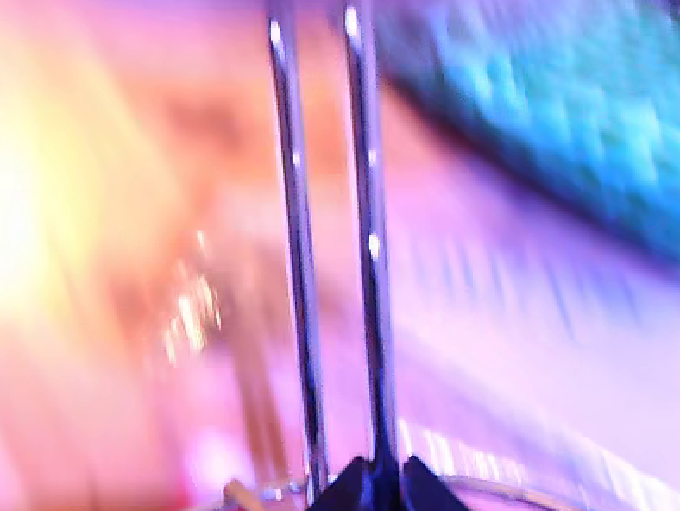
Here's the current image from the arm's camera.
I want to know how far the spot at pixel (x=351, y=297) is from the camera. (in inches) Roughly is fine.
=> 11 inches
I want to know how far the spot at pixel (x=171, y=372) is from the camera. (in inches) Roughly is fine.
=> 11 inches
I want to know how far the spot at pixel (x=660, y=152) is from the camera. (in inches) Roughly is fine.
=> 11 inches
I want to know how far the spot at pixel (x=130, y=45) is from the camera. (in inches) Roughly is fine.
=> 14 inches
